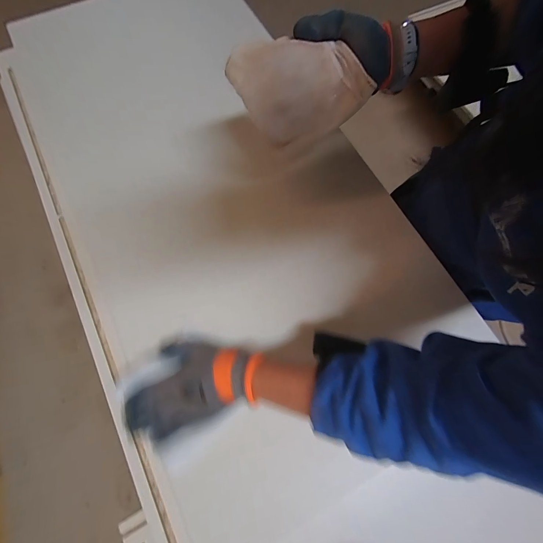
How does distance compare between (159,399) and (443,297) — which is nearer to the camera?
(159,399)

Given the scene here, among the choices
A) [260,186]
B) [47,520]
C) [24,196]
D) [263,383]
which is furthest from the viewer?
[24,196]

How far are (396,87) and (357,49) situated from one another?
7.7 cm

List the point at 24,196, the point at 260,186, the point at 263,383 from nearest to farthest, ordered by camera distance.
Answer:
the point at 263,383, the point at 260,186, the point at 24,196

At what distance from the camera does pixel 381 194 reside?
0.47 m

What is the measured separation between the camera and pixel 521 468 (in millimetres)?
177

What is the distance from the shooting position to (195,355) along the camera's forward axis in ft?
1.25

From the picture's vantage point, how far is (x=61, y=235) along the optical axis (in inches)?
18.93

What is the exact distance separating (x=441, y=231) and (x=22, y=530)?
1.93 metres

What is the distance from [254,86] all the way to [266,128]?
48 mm

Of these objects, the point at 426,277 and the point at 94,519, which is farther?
the point at 94,519

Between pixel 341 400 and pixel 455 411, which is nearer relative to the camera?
pixel 455 411

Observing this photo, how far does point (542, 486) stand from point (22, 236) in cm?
229.0

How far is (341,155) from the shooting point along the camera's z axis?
505 millimetres

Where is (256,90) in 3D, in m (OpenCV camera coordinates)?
(-0.019, -0.225, 0.331)

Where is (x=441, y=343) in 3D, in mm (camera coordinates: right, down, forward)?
(179, 76, 280)

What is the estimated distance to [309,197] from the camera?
502 mm

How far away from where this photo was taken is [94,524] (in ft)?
4.25

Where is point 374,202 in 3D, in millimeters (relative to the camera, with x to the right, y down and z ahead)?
(182, -123, 471)

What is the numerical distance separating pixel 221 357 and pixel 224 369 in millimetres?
16

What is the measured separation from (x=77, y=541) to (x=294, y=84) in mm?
1981

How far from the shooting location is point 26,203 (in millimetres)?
1669

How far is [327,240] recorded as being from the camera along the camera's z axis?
0.47 metres
